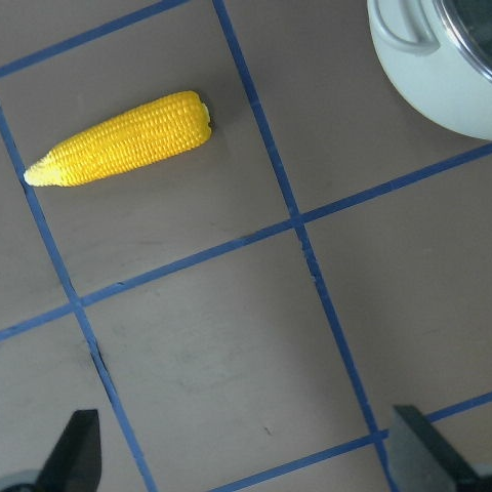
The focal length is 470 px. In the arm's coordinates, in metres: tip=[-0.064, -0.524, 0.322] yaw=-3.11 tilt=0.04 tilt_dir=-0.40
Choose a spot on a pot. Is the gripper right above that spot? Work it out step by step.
Pot: pixel (454, 55)
Going straight down, the gripper lands at: (227, 276)
Gap right in the image ≈ 0.157 m
Gap up in the image ≈ 0.172 m
Image right, in the arm's axes = (cos(yaw), sin(yaw)) = (cos(-3.11), sin(-3.11)) = (-1.000, -0.032)
Image up, in the arm's axes = (-sin(yaw), cos(yaw)) = (0.032, -1.000)
Move = gap right × image right + gap up × image up = 0.157 × (-1.000, -0.032) + 0.172 × (0.032, -1.000) = (-0.151, -0.177) m
Goal = tip + move = (-0.064, -0.524) + (-0.151, -0.177) = (-0.215, -0.701) m
Length of the move = √((-0.151)² + (-0.177)²) = 0.233 m
Lined up (within 0.02 m)? 0.233 ≥ 0.02, so no
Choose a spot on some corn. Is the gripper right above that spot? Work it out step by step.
Corn: pixel (165, 127)
Going straight down, the gripper lands at: (227, 276)
Gap right in the image ≈ -0.055 m
Gap up in the image ≈ 0.141 m
Image right, in the arm's axes = (cos(yaw), sin(yaw)) = (cos(-3.11), sin(-3.11)) = (-1.000, -0.032)
Image up, in the arm's axes = (-sin(yaw), cos(yaw)) = (0.032, -1.000)
Move = gap right × image right + gap up × image up = -0.055 × (-1.000, -0.032) + 0.141 × (0.032, -1.000) = (0.060, -0.139) m
Goal = tip + move = (-0.064, -0.524) + (0.060, -0.139) = (-0.004, -0.663) m
Length of the move = √(0.060² + (-0.139)²) = 0.151 m
Lined up (within 0.02 m)? 0.151 ≥ 0.02, so no
